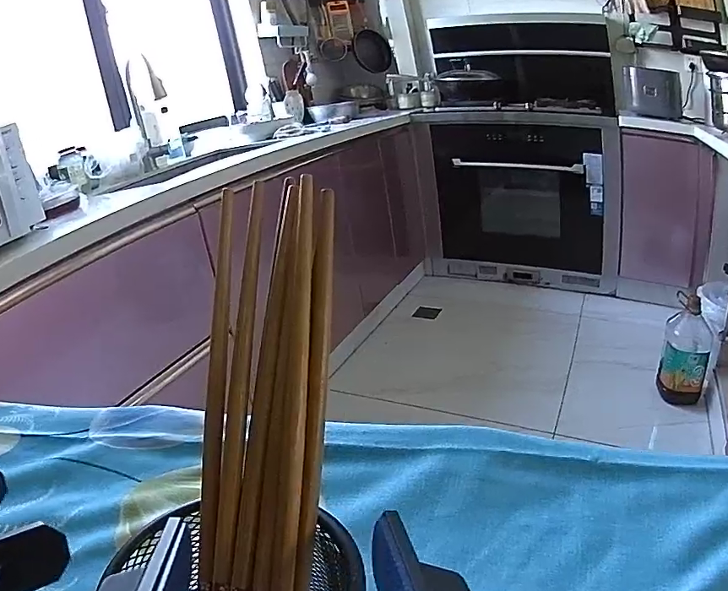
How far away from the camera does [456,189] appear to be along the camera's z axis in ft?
7.532

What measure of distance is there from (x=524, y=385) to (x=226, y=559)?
5.214 feet

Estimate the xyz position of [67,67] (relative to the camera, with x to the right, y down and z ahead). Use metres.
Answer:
(-0.953, -0.845, 1.462)

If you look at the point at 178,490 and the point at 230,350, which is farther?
the point at 178,490

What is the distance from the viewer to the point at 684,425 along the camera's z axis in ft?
4.410

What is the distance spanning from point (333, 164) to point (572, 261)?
3.795 ft

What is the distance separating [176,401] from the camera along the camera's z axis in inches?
42.91

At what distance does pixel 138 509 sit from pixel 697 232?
2.241 m

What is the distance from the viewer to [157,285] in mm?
1039

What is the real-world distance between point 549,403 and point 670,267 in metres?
0.990

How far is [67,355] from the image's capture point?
0.834m

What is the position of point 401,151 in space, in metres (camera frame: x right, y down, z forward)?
(0.174, -0.625, 2.191)

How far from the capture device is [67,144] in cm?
149.9

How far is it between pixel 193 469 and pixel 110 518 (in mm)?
69

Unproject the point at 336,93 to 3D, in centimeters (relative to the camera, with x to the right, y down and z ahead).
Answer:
(-10.9, -107.2, 259.6)

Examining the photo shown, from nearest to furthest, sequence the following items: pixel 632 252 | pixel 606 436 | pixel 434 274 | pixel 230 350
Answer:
pixel 230 350, pixel 606 436, pixel 632 252, pixel 434 274

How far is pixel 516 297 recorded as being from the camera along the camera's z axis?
2232 mm

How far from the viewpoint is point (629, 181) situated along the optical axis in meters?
1.908

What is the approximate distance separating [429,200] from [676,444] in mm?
1497

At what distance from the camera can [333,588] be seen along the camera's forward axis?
0.495 feet

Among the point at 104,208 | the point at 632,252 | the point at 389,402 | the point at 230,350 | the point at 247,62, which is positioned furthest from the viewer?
the point at 247,62

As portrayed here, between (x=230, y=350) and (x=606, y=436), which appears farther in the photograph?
(x=606, y=436)

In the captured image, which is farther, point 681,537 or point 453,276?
point 453,276
